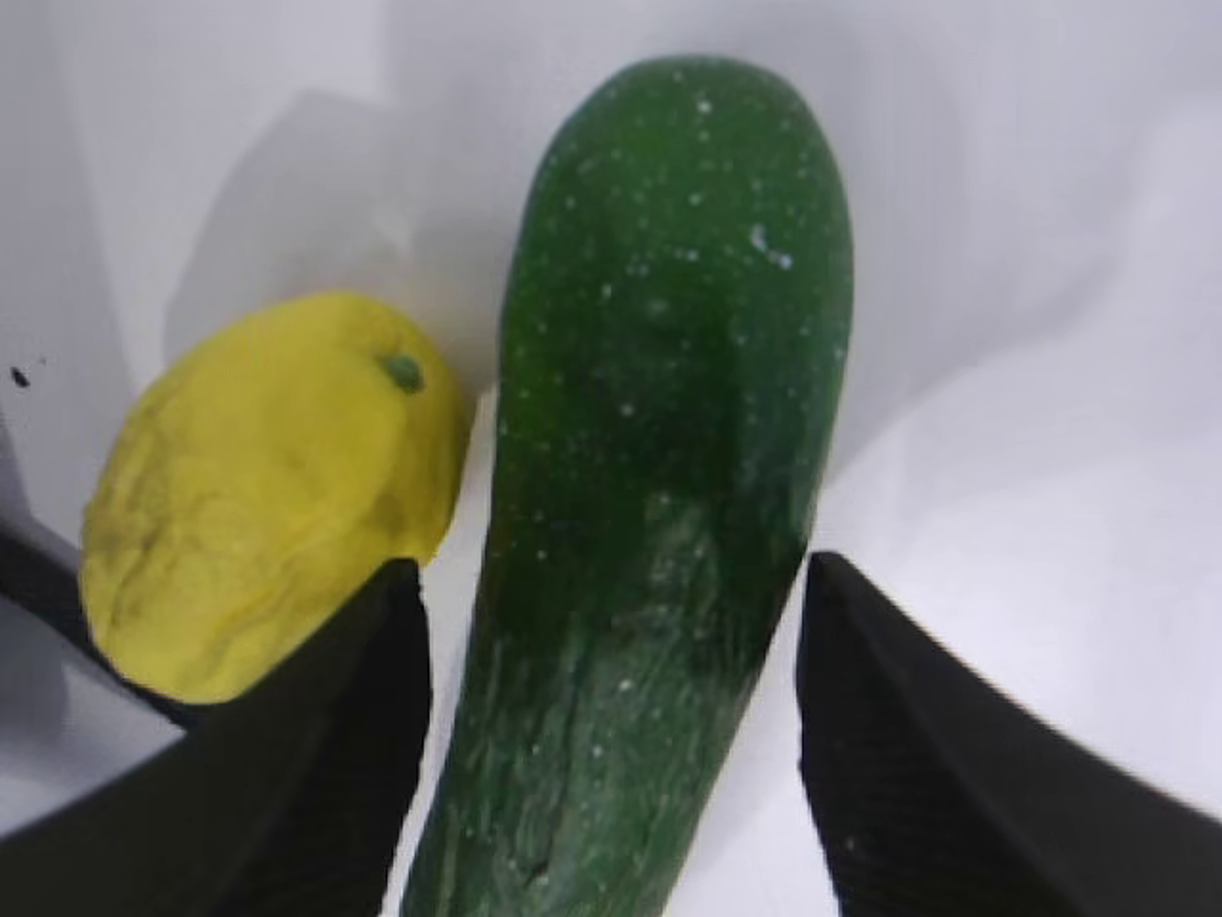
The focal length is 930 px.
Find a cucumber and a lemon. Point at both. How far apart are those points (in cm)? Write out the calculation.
Cucumber: at (680, 297), depth ≈ 10.0 cm
Lemon: at (291, 459), depth ≈ 11.8 cm
Offset across the image ≈ 5.1 cm
Depth offset = 11.8 − 10.0 = 1.8 cm
Straight-line distance = √(offset across the image² + depth offset²) = √(5.1² + 1.8²) = 5.4 cm
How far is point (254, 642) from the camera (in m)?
0.135
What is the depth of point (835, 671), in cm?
10.0
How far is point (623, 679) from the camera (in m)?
0.110
